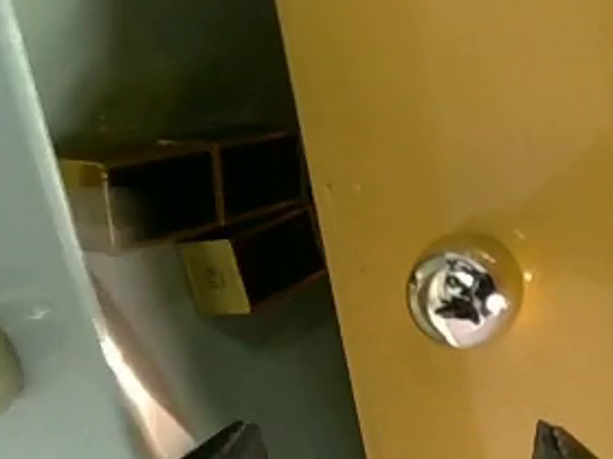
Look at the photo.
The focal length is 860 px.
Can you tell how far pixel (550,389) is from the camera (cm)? 17.1
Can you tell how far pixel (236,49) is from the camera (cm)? 26.0
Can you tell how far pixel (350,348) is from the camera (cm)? 20.1
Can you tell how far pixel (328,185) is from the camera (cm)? 19.0
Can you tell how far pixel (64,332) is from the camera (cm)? 15.9
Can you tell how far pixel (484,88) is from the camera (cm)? 16.1
